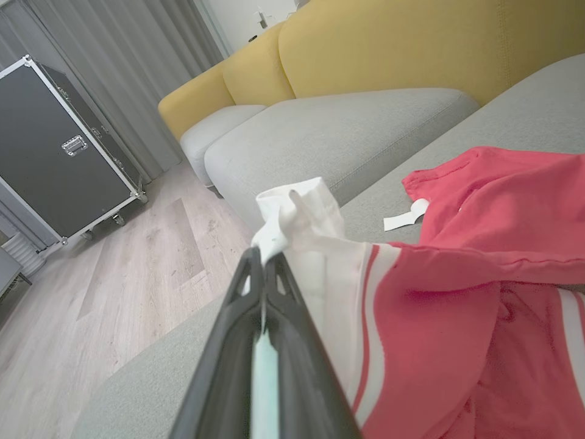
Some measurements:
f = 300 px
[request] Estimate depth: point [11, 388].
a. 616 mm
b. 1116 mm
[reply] b. 1116 mm
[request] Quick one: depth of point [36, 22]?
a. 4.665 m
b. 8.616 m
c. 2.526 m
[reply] c. 2.526 m
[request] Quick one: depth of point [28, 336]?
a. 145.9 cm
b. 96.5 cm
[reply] a. 145.9 cm
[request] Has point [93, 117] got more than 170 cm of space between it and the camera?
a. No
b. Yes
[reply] b. Yes
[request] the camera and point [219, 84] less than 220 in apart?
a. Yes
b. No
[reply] a. Yes
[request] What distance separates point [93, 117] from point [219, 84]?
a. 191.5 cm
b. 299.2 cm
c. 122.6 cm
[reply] c. 122.6 cm
